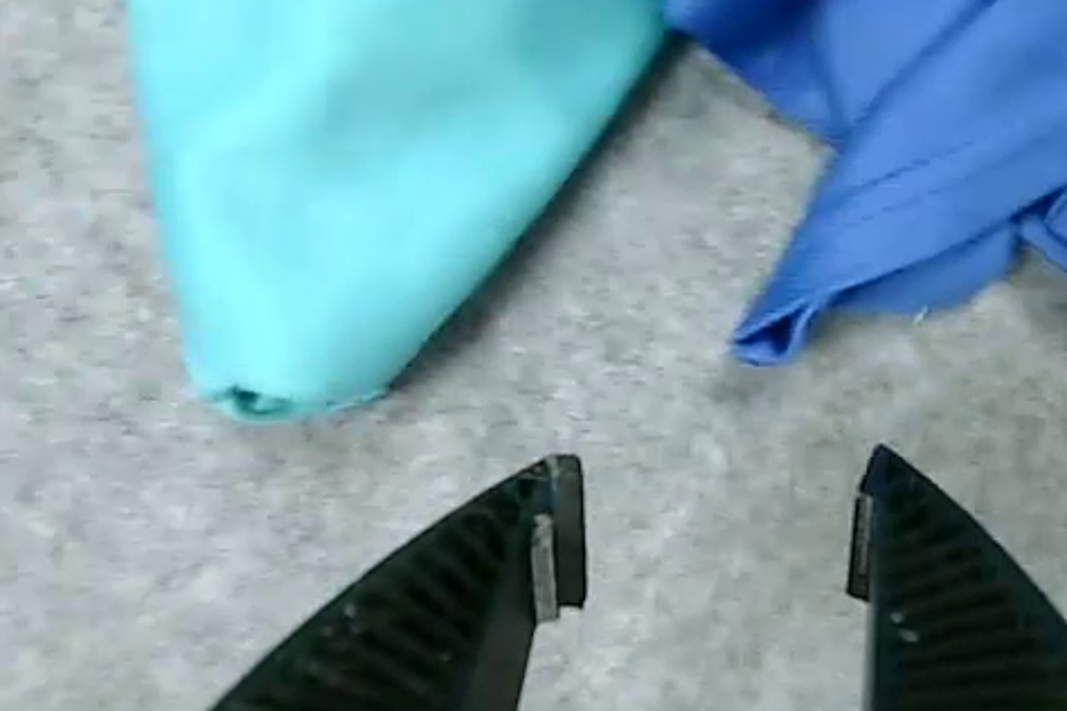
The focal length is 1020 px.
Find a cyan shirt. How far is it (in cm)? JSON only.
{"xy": [361, 84], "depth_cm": 16.9}
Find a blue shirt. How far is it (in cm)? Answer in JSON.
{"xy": [987, 39], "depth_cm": 17.5}
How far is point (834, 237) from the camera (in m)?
0.183
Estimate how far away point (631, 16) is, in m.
0.183
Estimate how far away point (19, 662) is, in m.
0.222
